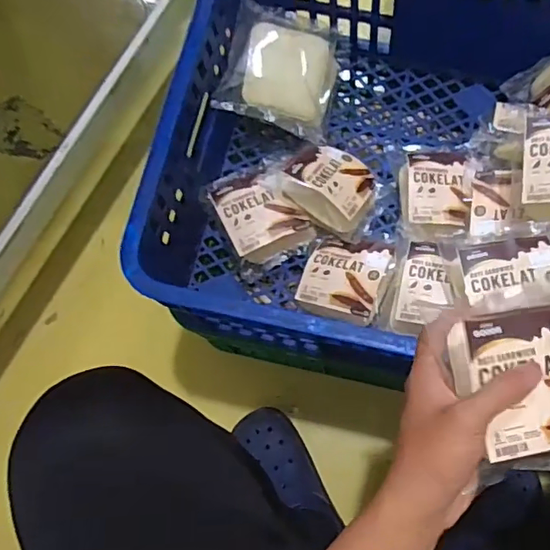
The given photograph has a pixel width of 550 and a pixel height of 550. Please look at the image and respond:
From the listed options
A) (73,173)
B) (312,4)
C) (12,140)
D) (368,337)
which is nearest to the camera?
(368,337)

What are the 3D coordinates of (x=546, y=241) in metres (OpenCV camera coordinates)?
(0.255, -0.032, 0.473)

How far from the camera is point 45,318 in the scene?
0.799 metres

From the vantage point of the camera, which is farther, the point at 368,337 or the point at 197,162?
the point at 197,162

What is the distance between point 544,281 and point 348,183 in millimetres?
241

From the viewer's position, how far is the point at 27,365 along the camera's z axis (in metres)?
0.781

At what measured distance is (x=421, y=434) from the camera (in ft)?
0.959

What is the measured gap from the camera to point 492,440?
29.1cm

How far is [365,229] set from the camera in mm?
597

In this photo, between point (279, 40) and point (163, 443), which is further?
point (279, 40)

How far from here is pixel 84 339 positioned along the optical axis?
2.577 ft

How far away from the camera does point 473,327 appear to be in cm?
31.3

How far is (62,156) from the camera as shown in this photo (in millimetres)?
743

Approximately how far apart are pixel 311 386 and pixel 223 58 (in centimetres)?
41.2

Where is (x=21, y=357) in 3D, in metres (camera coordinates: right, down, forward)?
(-0.349, 0.123, 0.785)

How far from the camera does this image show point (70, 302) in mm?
802

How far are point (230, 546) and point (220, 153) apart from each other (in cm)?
44.2

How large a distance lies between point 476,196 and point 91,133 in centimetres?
49.9

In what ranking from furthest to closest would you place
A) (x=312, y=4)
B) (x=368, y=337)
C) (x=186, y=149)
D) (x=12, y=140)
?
(x=12, y=140), (x=312, y=4), (x=186, y=149), (x=368, y=337)

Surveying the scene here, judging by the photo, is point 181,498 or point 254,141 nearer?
point 181,498

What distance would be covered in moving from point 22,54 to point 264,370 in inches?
29.33

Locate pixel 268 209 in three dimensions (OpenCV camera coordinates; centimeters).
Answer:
(-0.4, -6.8, 61.1)

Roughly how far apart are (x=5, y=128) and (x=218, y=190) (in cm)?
44.6
